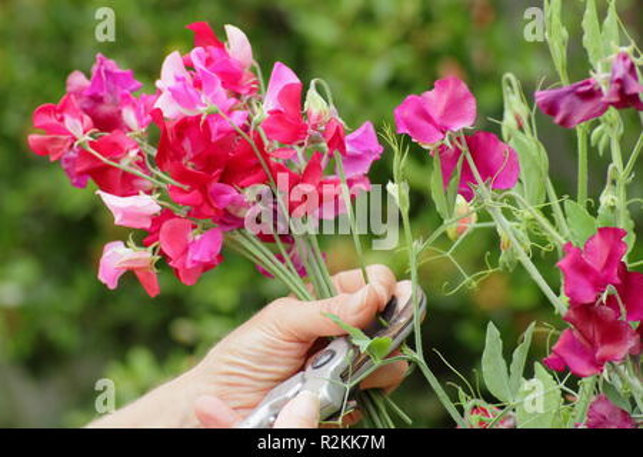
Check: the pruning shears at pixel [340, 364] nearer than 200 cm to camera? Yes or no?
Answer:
yes
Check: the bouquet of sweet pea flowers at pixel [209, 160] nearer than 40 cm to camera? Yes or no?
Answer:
no
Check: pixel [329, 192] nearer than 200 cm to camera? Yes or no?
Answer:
yes
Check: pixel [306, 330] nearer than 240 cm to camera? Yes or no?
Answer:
yes
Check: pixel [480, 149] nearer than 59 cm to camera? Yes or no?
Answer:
no
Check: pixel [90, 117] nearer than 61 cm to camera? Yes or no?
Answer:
no
